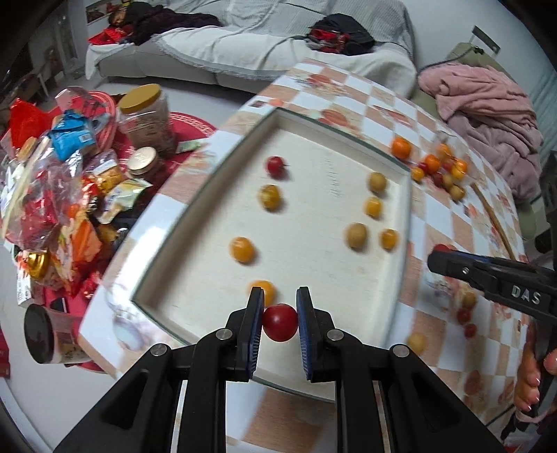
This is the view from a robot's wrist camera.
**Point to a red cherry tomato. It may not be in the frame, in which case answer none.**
(280,321)

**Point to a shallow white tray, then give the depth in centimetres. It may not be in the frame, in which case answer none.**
(404,223), 21.5 centimeters

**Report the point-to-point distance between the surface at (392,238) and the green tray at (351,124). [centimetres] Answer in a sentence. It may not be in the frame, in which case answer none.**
none

